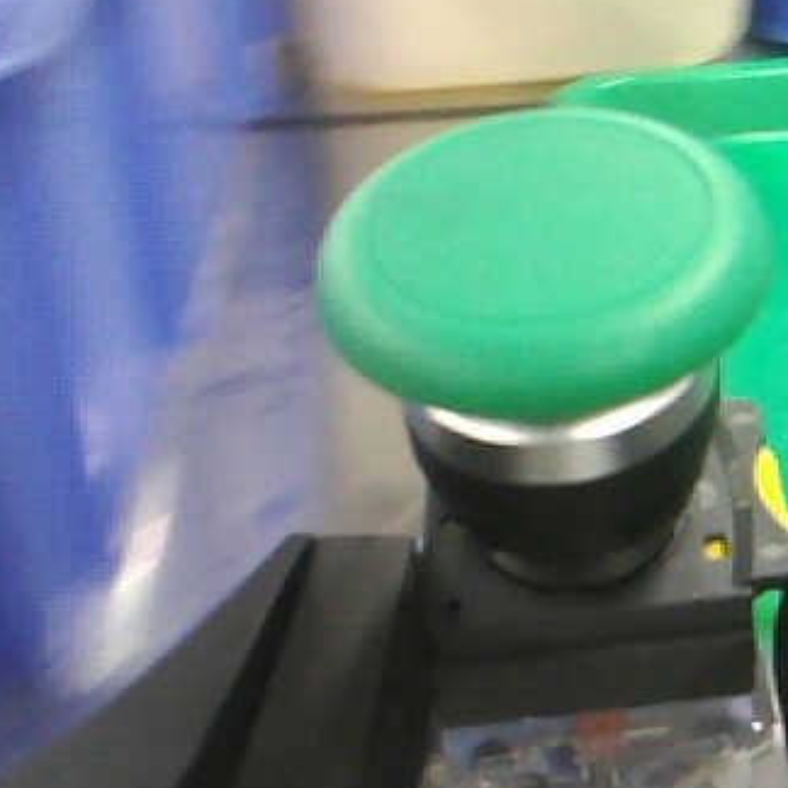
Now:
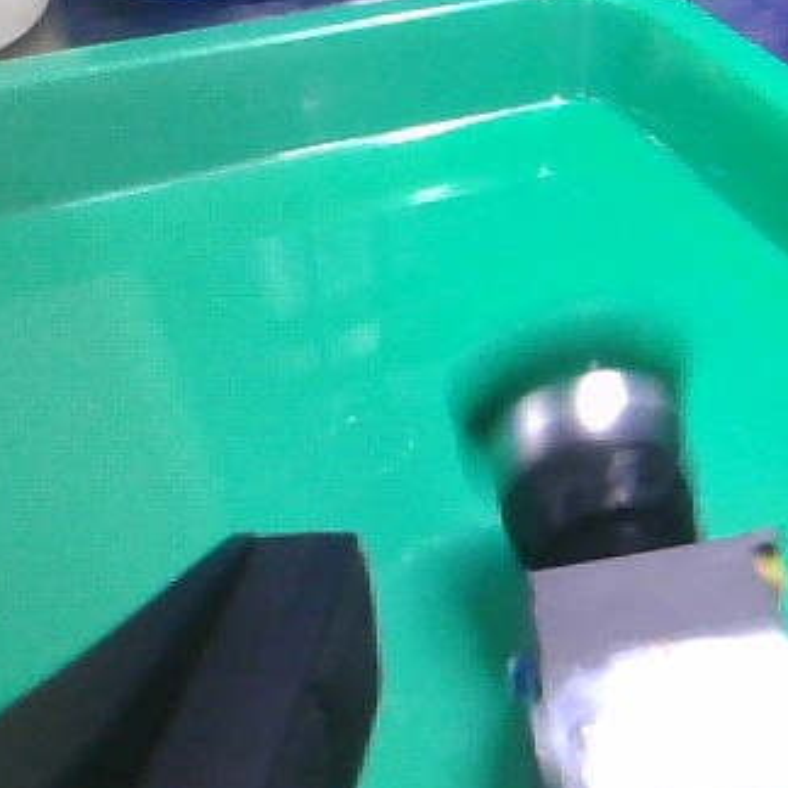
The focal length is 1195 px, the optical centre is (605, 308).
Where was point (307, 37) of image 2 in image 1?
out of view
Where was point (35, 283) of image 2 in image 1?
[745, 170]
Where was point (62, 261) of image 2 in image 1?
[756, 163]
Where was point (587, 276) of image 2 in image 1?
out of view
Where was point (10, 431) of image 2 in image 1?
hidden
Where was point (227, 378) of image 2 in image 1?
out of view
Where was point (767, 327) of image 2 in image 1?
out of view
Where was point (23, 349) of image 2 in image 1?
hidden
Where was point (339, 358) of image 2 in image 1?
out of view
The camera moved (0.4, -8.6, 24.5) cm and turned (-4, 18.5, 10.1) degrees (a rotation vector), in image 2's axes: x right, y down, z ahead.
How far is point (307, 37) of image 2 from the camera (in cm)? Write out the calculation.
Match in image 1: out of view, so can't triangulate
Depth ~ 30.4 cm
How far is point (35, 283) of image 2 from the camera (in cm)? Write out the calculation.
Match in image 1: (745, 170)
Lens distortion: small
With the camera's turn undone = (745, 170) rotated by (4, -18.5, -10.1) degrees = (321, 93)
Parallax in x = 321 - 35 = 286 px
Pixels from centre = 321 - 605 = -284 px
Depth = (focal length * move right - pixels from centre * move ahead) / parallax = (1195 * 0.4 - (-284) * 24.5) / 286 = (478 - (-6958)) / 286 = 7436 / 286 = 26.0 cm
